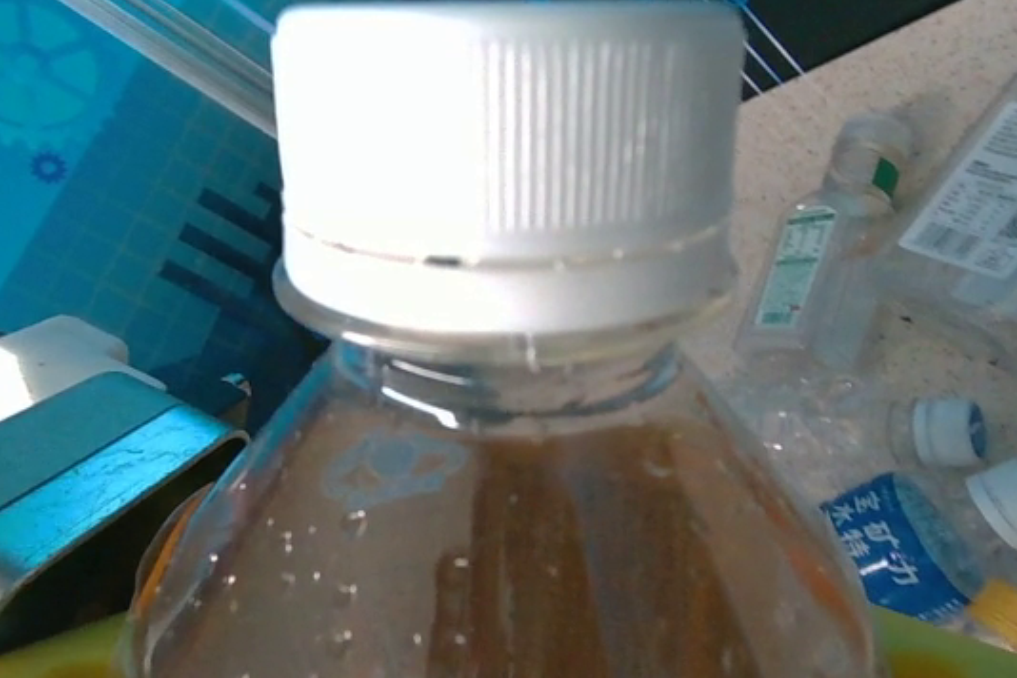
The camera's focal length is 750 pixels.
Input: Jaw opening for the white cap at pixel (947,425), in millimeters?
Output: 30 millimeters, roughly.
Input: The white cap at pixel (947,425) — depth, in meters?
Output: I'd say 0.322 meters.
